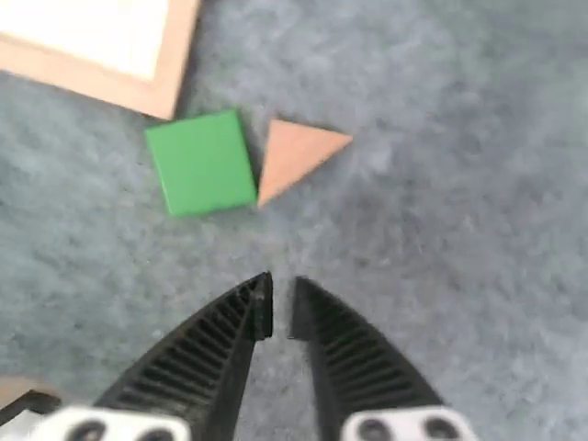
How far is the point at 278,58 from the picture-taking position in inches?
6.44

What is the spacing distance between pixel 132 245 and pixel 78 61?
0.237 ft

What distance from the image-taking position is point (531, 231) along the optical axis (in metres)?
0.194

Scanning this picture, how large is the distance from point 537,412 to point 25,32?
0.950 ft

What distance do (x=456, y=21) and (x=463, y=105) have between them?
0.109ft

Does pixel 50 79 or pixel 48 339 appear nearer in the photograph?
pixel 50 79

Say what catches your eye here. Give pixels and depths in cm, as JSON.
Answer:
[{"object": "tan triangle", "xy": [297, 154], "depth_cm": 16.4}]

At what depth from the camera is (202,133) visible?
0.516ft

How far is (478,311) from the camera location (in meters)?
0.201

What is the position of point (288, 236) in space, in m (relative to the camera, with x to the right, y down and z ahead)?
(-0.007, 0.007, 0.179)

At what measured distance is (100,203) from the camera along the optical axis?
16.6 centimetres

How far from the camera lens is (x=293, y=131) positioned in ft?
0.531

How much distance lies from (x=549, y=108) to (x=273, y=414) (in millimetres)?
188

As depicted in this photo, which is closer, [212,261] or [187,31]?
[187,31]

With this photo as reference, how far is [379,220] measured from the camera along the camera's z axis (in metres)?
0.183

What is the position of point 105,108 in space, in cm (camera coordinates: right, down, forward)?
(-7.5, -4.3, 15.9)

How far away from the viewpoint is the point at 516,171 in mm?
186

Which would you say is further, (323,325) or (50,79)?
(50,79)
